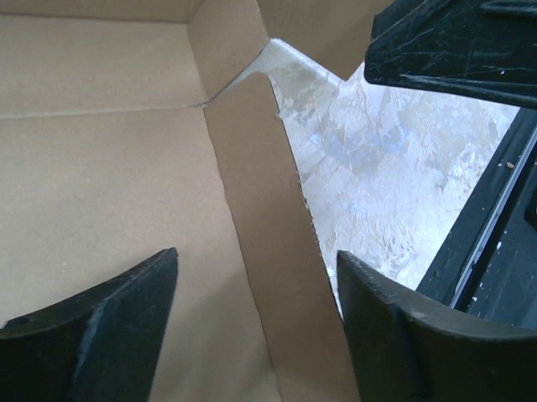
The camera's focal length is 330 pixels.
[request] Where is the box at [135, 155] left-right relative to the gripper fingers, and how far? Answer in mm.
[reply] 66 mm to the left
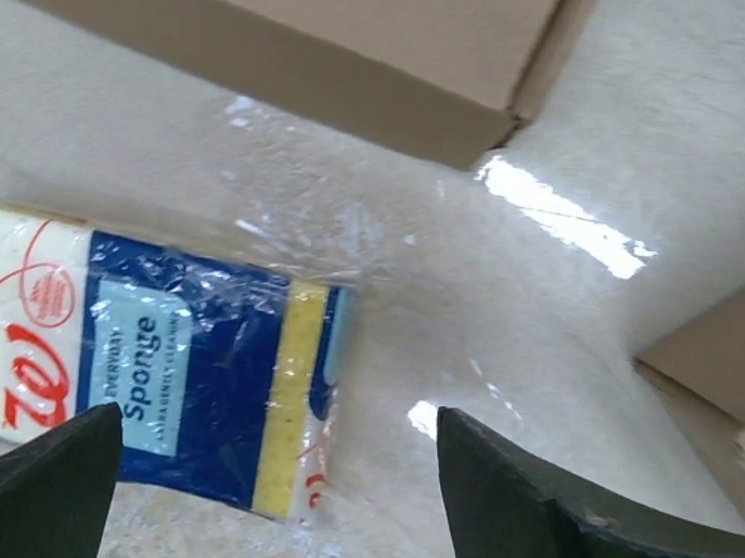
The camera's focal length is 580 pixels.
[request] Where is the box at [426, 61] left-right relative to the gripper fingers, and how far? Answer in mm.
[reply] 34 mm to the right
